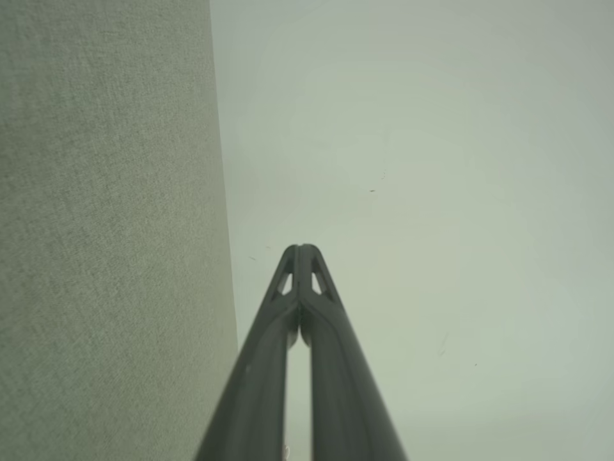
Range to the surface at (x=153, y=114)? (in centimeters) The surface at (x=153, y=114) sits about 17.1 cm away.
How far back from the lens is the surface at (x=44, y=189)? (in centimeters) Somewhere near 11.2 cm.
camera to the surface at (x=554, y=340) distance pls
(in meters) It's roughly 0.693 m from the lens.
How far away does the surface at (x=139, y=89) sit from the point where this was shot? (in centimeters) It's about 15.7 cm away.
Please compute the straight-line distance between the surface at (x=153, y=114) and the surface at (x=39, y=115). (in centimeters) Best guess: 7.1 cm.
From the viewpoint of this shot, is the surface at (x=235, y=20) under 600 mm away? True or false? True.
